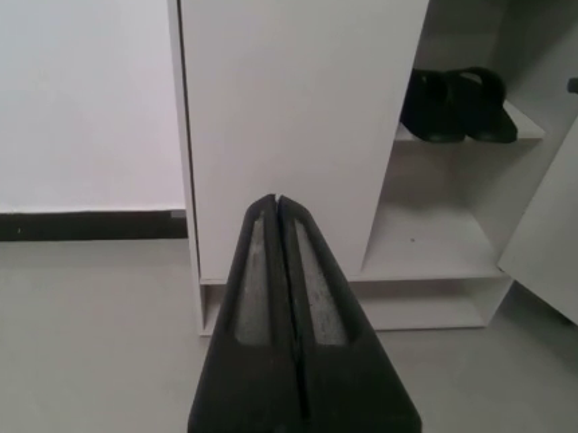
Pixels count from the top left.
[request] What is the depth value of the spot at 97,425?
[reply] The depth is 54.0 cm.
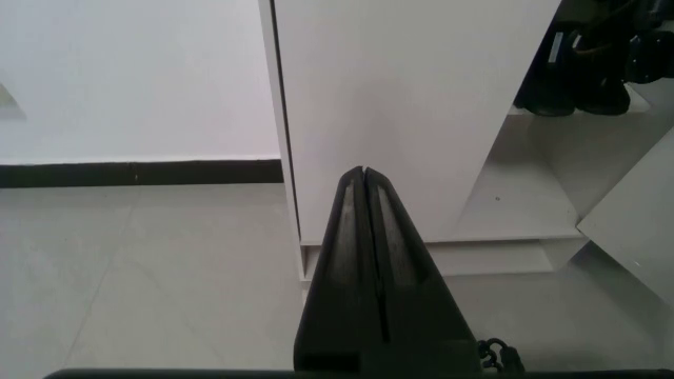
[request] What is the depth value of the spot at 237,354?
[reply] The depth is 51.2 cm.
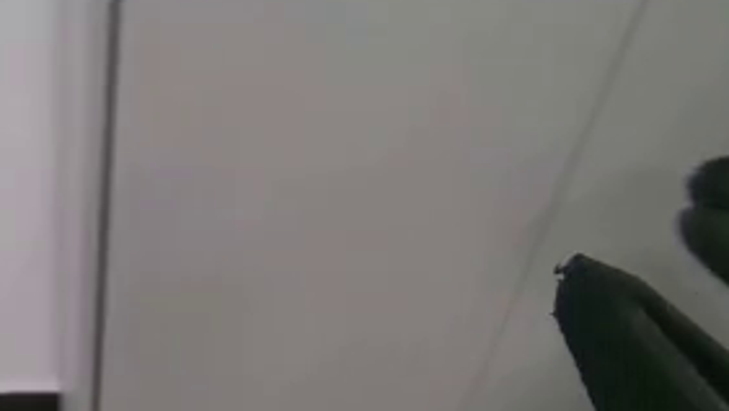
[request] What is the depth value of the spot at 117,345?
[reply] The depth is 42.4 cm.
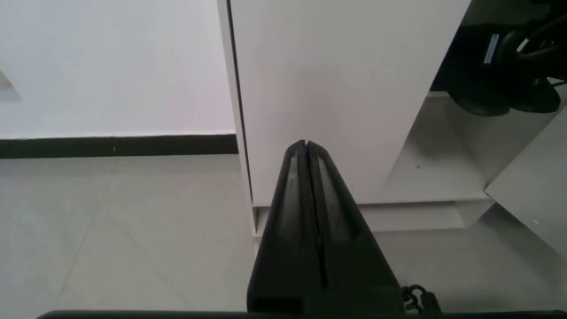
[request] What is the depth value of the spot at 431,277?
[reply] The depth is 54.3 cm.
